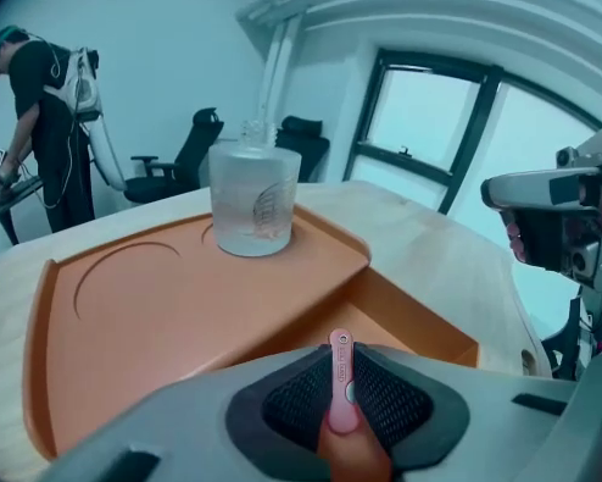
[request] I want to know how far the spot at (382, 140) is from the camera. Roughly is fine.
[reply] Looks like 139 cm.
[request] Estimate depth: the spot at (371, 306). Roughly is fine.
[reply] 17 cm or so.
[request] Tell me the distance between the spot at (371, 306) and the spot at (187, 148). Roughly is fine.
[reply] Looks like 187 cm.
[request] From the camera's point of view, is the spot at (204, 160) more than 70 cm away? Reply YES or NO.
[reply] YES
